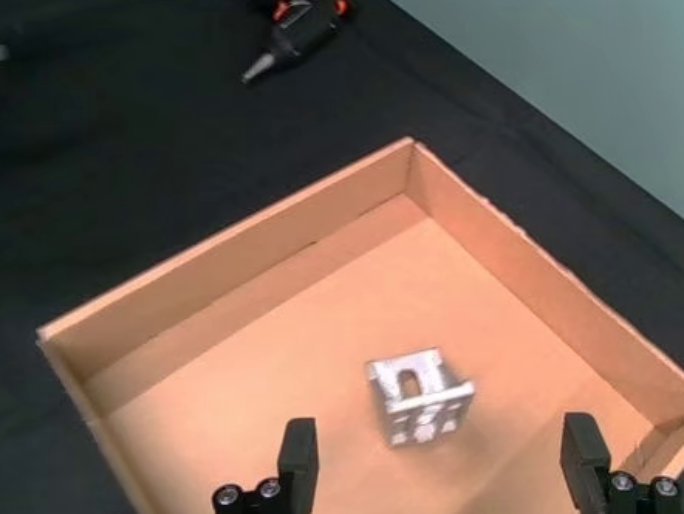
Between the box near (x=211, y=274) and the spot at pixel (x=633, y=253), the greater distance from the camera belongs to the spot at pixel (x=633, y=253).
The spot at pixel (x=209, y=223) lies at roughly 33.6 cm from the camera.
Of the spot at pixel (x=189, y=508) and the spot at pixel (x=27, y=263), the one in front from the camera's view is the spot at pixel (x=189, y=508).
In the comparison between the spot at pixel (x=460, y=327) and the spot at pixel (x=68, y=126), the closer to the camera is the spot at pixel (x=460, y=327).
The depth of the spot at pixel (x=259, y=398) is 27.8 cm.
As the crow flies, the box near (x=211, y=274) to the spot at pixel (x=259, y=398) is 6.1 cm.
